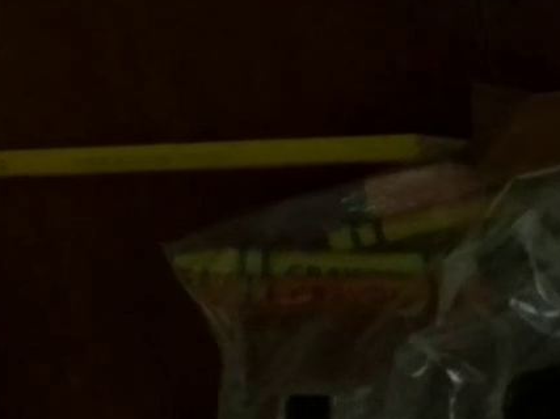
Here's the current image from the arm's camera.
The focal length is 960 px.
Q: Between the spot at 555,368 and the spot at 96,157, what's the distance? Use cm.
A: 14.2 cm
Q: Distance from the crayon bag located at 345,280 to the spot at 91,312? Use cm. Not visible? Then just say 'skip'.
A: 8.9 cm
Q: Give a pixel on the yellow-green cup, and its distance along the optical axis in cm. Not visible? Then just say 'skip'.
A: skip
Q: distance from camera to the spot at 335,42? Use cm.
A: 26.0 cm
